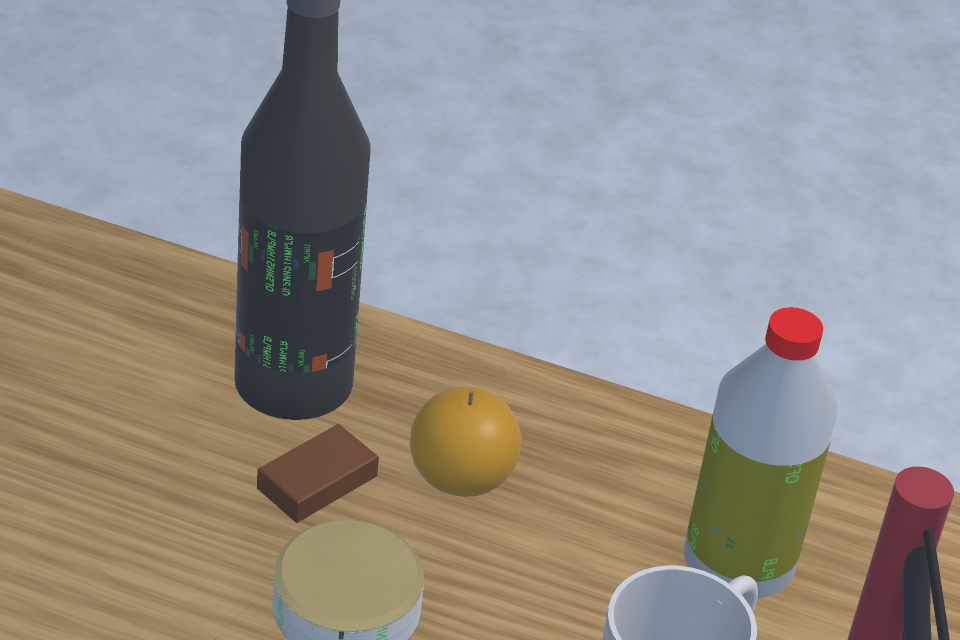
> What is the depth value of the block located at [317, 473], in meters? Number only.
1.34
> Pixel [935, 488] further away than the bottle located at [764, 458]?
no
> 2 m: is pixel [797, 32] farther than that from the camera?
yes
> For the log: distance between pixel [935, 488] and the bottle located at [764, 458], in meters? Number only.
0.29
> How far off is the can located at [347, 584] from whoever took this picture, in meters? Number only.
1.25
> Checking: how far is pixel [329, 364] from my camera right now, in meters? Number only.
1.38
> distance camera pixel [735, 583]
Measure in meters. Number only.
1.22
